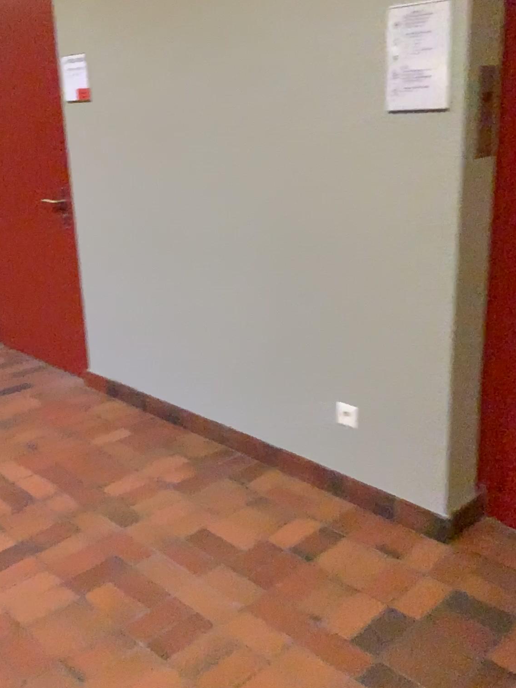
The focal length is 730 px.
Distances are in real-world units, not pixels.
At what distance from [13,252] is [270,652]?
10.1ft

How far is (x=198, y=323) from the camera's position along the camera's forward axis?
10.4ft

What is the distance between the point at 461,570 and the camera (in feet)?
7.72

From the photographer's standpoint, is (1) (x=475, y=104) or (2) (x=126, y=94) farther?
(2) (x=126, y=94)

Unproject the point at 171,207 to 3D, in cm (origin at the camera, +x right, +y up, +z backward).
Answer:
(-38, 59, -313)

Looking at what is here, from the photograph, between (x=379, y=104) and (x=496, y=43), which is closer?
(x=496, y=43)

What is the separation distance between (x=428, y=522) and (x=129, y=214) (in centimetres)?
187

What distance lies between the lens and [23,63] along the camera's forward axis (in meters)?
3.72

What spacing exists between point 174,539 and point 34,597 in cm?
51

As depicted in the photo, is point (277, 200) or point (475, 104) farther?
point (277, 200)

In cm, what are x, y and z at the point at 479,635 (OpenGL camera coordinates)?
(61, -80, -208)

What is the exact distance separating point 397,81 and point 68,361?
8.55ft

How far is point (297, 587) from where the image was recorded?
7.53 ft

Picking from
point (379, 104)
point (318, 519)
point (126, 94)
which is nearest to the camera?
point (379, 104)

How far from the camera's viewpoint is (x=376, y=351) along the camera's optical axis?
2.53m

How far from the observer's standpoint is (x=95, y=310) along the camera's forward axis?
3.78m

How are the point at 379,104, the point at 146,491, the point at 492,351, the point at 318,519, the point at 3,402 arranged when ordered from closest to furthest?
the point at 379,104 → the point at 492,351 → the point at 318,519 → the point at 146,491 → the point at 3,402

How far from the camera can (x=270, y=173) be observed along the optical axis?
2.68 metres

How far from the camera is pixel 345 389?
8.78 ft

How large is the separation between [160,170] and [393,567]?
1851 mm

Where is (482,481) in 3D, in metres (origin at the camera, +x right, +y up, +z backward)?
(0.78, -0.48, -2.59)

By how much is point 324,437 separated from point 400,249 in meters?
0.83

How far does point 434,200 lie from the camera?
7.31ft
